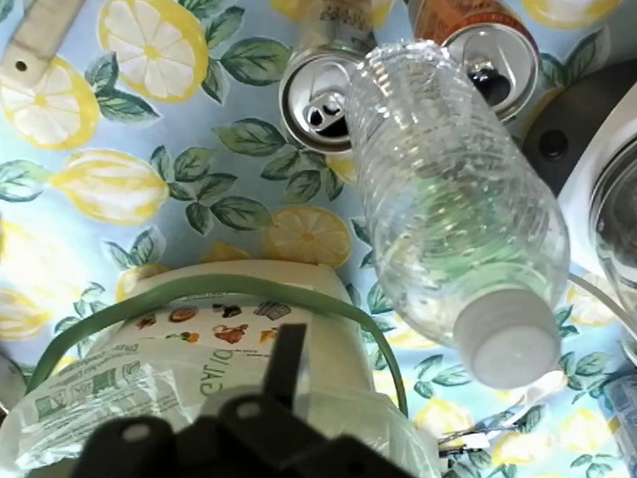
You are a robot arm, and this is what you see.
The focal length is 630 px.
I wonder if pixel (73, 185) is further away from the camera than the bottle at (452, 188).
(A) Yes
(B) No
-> (A) Yes
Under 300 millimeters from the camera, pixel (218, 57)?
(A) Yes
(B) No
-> (B) No
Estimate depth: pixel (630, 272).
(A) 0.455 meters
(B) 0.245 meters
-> (A) 0.455 meters
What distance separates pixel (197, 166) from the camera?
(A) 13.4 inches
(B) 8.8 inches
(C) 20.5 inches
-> (C) 20.5 inches
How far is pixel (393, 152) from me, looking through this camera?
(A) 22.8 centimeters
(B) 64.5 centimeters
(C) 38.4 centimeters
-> (A) 22.8 centimeters
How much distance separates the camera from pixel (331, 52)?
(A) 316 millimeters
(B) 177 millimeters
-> (A) 316 millimeters
